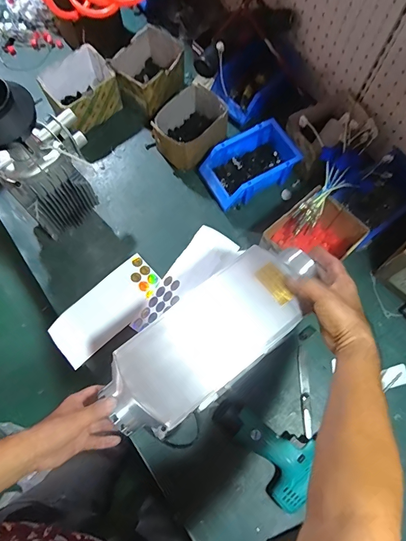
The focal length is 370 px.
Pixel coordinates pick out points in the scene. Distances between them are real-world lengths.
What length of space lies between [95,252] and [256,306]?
414 millimetres

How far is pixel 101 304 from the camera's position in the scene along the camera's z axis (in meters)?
0.758

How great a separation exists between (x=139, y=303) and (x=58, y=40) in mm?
750

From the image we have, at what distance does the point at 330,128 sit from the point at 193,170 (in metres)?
0.301

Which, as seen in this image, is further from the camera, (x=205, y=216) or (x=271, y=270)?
(x=205, y=216)

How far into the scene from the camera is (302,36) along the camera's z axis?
840 millimetres

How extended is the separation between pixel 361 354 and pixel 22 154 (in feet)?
1.961

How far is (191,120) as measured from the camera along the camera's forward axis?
897mm

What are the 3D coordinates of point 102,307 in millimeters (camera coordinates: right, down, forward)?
(-208, 78, 754)

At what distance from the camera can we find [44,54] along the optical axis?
3.271 ft

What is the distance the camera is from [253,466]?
66.1cm

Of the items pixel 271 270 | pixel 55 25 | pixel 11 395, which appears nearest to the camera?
pixel 271 270

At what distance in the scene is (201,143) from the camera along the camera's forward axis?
2.656 ft

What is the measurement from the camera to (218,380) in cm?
52.0

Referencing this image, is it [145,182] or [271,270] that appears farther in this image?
[145,182]

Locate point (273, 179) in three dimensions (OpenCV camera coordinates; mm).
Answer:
(149, -192, 821)

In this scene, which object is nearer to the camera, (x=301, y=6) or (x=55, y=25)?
(x=301, y=6)

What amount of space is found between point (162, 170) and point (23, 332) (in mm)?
1045

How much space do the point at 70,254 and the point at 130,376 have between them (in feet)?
1.277

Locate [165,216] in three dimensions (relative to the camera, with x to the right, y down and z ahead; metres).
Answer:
(-0.084, -0.116, 0.824)

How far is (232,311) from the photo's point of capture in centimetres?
54.4

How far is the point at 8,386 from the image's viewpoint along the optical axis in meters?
1.511

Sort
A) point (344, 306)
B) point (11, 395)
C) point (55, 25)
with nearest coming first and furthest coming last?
point (344, 306) → point (55, 25) → point (11, 395)
